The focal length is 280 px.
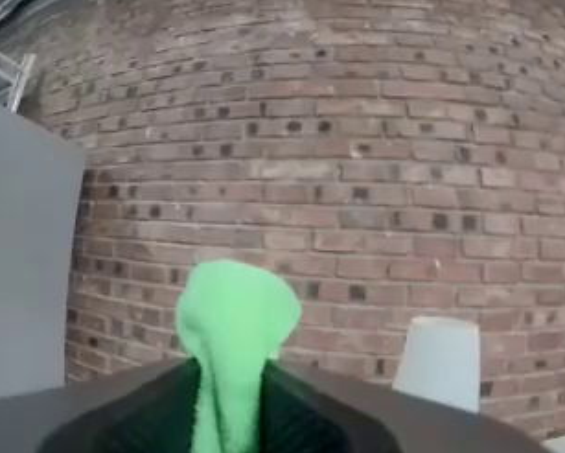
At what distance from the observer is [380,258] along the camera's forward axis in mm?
663

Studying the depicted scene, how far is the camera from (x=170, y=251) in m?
0.706

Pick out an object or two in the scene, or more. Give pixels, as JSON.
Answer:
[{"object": "cloth", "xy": [223, 433]}]

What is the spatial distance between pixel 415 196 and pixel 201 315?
0.684 m

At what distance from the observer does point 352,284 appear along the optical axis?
0.661 metres

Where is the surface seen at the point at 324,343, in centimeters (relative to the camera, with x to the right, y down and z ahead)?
(10.7, 28.1, 65.0)

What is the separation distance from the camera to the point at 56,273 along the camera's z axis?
1.975 ft

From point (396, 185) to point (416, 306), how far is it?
0.975 feet

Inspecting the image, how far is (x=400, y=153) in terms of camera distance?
68.8 cm

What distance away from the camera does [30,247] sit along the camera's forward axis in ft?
1.678

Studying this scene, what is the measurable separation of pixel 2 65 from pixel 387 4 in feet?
5.040

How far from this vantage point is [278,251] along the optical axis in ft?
2.242

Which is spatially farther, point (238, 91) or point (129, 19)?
point (129, 19)

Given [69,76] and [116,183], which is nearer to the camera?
[116,183]

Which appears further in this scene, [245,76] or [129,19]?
[129,19]

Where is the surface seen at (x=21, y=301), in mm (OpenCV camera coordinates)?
(-628, 195, 485)

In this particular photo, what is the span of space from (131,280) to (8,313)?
339 mm

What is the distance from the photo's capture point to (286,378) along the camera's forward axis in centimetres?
9.5
